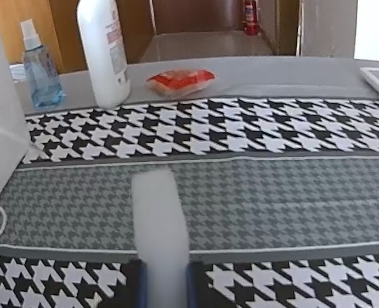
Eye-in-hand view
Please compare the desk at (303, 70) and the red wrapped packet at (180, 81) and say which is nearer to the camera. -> the red wrapped packet
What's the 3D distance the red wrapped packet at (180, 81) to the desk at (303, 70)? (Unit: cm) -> about 20.0 centimetres
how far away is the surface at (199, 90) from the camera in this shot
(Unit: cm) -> about 43.1 centimetres
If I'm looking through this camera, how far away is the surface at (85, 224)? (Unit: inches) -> about 9.6 inches
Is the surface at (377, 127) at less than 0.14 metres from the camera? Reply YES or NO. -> NO
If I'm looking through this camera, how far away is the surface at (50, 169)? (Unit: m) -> about 0.310 metres
